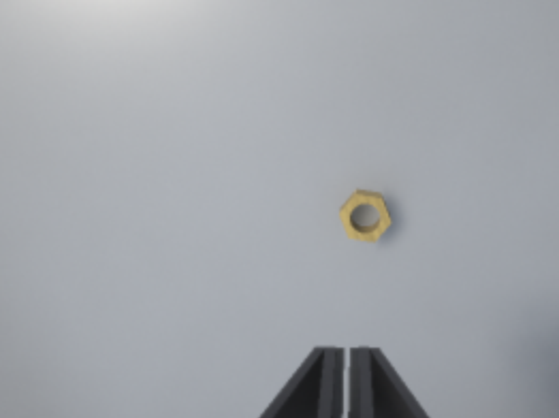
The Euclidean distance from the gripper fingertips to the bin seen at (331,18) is 105 mm.
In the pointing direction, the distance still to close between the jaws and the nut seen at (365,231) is 83 mm.
